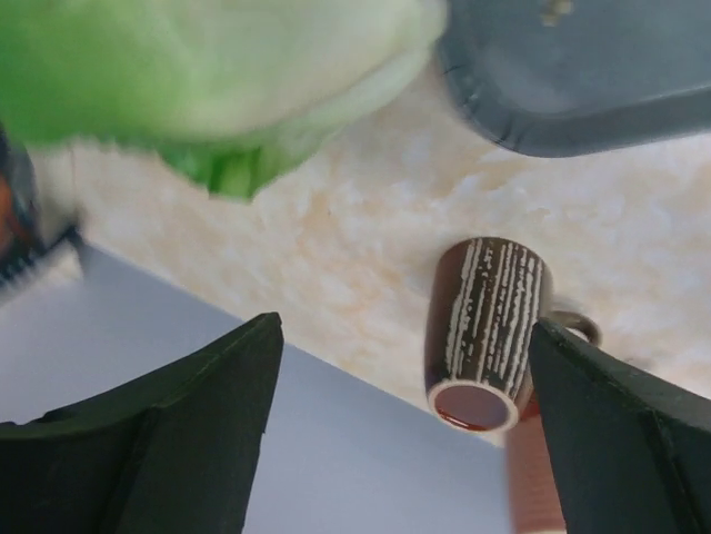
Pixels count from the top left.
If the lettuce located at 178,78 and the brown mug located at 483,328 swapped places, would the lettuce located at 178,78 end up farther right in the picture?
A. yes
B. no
A
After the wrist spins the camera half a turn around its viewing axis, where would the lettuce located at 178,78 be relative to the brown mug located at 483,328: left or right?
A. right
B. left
A
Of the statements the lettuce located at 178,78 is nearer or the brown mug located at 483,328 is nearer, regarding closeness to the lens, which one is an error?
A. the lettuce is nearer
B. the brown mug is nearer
B
